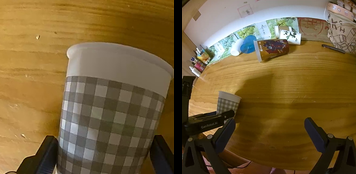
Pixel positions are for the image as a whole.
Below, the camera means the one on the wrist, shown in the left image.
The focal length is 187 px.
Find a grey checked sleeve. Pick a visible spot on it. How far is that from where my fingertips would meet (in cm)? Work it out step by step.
Where the fingertips would meet: at (102, 140), depth ≈ 13.1 cm
Grey checked sleeve: at (112, 128), depth ≈ 8.9 cm
Forward = object depth - fingertip depth = 8.9 - 13.1 = -4.2 cm
Right of the fingertips ≈ 0.5 cm
Down from the fingertips ≈ -1.7 cm
Total distance = sqrt(forward^2 + right^2 + down^2) = sqrt((-4.2)^2 + 0.5^2 + (-1.7)^2) = 4.6 cm
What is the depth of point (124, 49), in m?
0.088
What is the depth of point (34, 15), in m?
0.161
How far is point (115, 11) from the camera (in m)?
0.176
